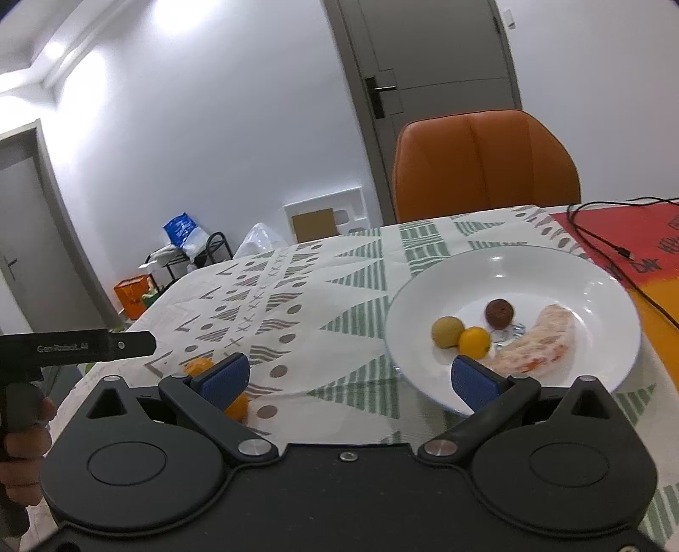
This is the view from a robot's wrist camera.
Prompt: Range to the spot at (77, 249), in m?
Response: Roughly 1.918 m from the viewpoint.

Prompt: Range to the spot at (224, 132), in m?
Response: Roughly 1.618 m from the viewpoint.

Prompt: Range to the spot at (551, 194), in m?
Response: Roughly 0.640 m from the viewpoint.

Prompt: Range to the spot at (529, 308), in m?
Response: Roughly 0.253 m from the viewpoint.

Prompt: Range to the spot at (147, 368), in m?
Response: Roughly 0.330 m from the viewpoint.

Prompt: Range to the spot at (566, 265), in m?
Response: Roughly 0.247 m from the viewpoint.

